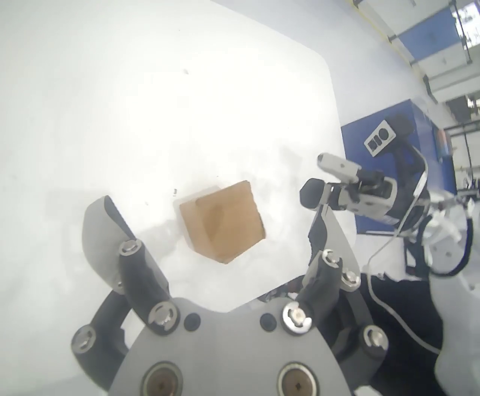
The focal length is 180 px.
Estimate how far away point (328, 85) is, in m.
0.530
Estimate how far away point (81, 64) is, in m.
0.222
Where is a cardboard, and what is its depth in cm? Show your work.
Location: (224, 224)
Edge pixels: (213, 193), (236, 256)
Span in the image = √((236 - 213)² + (256 - 193)²) = 67 px
Real span ≈ 8.2 cm
Depth = focal length · real span / span in the image = 180 · 8.2 / 67 = 22.0 cm
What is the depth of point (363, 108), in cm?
214.2
